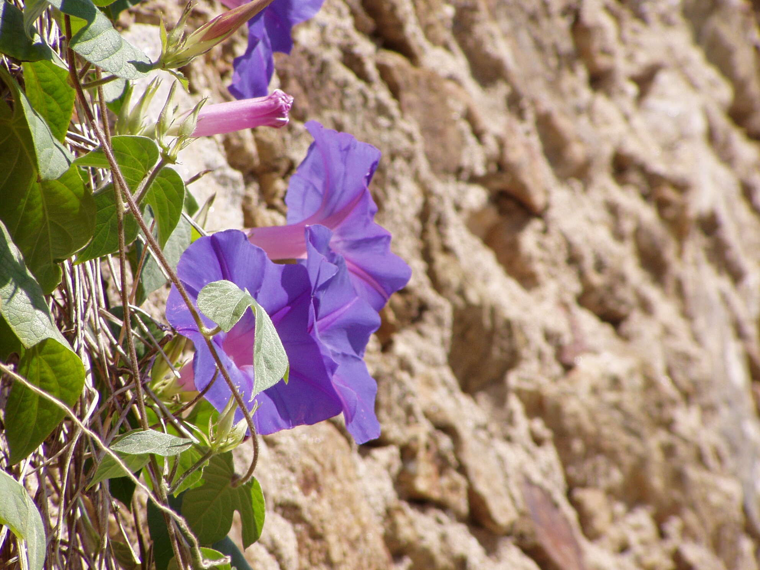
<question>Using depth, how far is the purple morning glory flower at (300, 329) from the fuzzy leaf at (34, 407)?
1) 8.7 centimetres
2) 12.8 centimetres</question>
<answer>1</answer>
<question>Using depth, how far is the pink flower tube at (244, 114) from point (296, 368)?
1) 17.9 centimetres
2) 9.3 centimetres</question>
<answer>2</answer>
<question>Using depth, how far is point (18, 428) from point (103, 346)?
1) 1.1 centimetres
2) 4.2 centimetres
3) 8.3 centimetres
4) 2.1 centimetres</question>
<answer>2</answer>
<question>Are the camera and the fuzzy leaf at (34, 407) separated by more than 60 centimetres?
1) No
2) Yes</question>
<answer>1</answer>
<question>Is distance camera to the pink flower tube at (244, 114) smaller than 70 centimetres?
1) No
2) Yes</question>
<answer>2</answer>
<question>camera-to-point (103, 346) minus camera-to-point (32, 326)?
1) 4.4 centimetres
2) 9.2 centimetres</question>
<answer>1</answer>
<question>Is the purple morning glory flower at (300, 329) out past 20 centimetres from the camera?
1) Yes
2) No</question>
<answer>1</answer>
